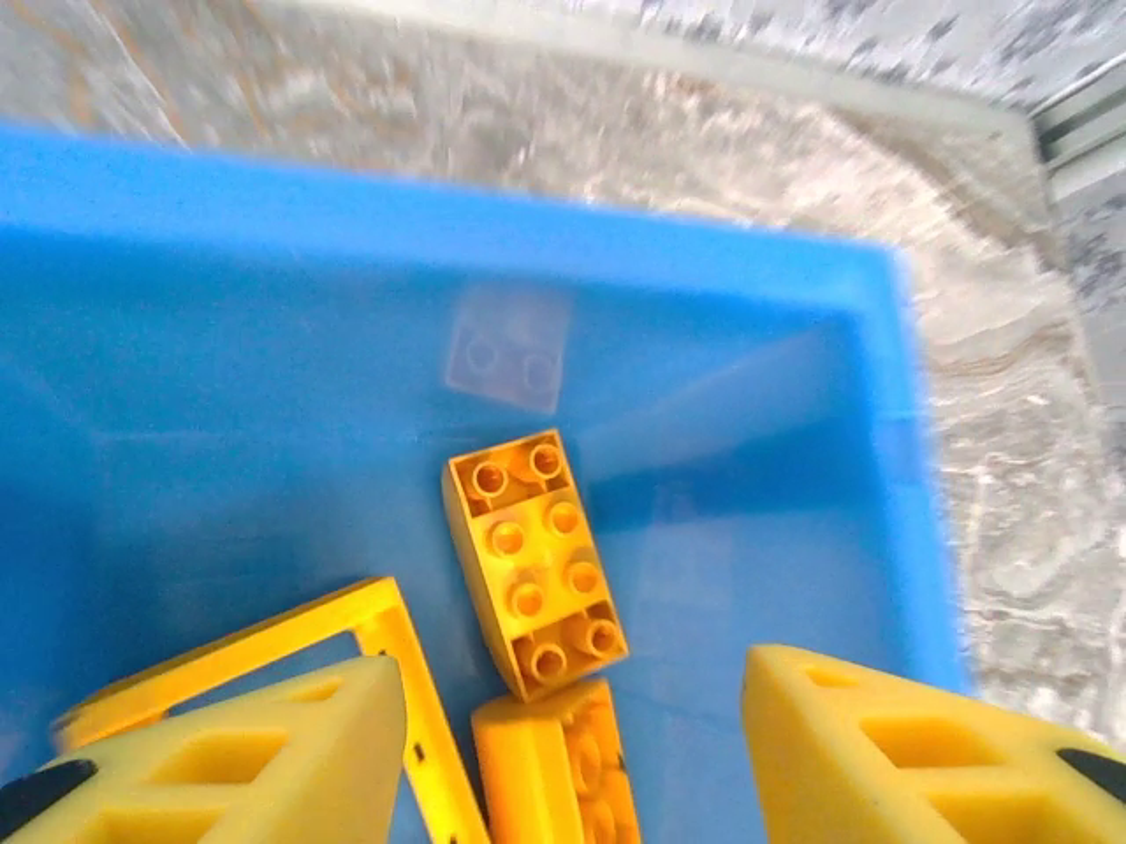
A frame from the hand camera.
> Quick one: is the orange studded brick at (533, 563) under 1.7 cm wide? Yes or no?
no
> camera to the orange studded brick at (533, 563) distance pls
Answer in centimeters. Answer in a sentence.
The estimated depth of the orange studded brick at (533, 563) from the camera is 17.6 cm.
